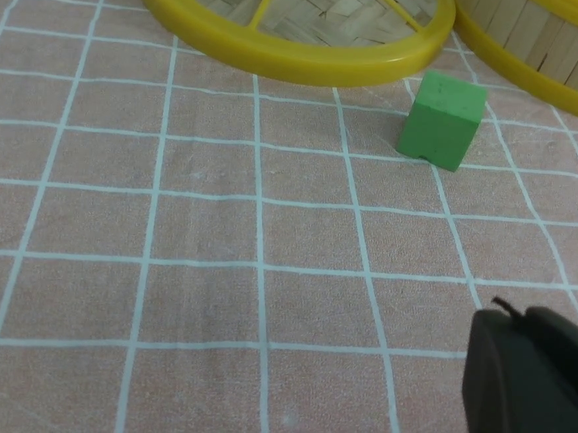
- need width of the green cube seen at <440, 120>
- 3.5 cm.
- Please report the distance between the lens and the green cube seen at <440, 120>.
- 30.4 cm.
